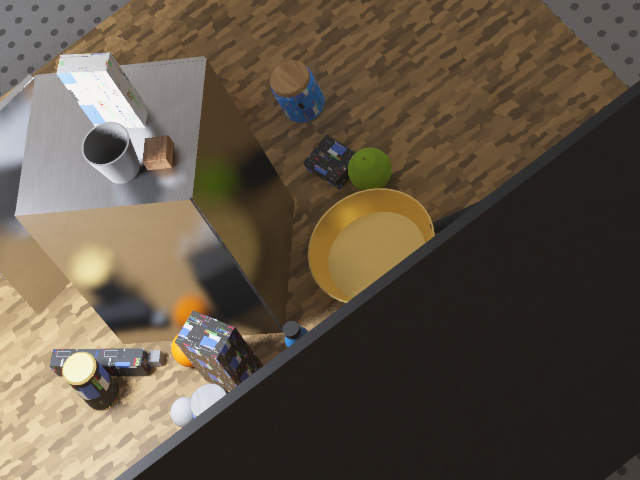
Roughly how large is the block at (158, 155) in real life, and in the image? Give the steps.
Actual span: about 5.2 cm
Opposite edges: (158, 137), (158, 168)
Apparent span = 168 - 137 = 31 px
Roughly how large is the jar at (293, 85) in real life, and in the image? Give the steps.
Actual span: about 12.5 cm
Opposite edges: (281, 63), (312, 119)
Apparent span = sqrt((312 - 281)^2 + (119 - 63)^2) = 64 px
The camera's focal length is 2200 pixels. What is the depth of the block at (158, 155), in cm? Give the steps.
Depth = focal length * actual span / apparent span = 2200 * 5.2 / 31 = 369.0 cm
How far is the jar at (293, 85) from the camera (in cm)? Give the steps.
Depth = focal length * actual span / apparent span = 2200 * 12.5 / 64 = 429.7 cm
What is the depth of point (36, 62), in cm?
538.7
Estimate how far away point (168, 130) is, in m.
3.68
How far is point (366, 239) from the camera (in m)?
4.06
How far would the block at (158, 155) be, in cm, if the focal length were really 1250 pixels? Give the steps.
Depth = focal length * actual span / apparent span = 1250 * 5.2 / 31 = 209.7 cm
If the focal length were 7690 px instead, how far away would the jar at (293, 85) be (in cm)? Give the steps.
Depth = focal length * actual span / apparent span = 7690 * 12.5 / 64 = 1502.0 cm
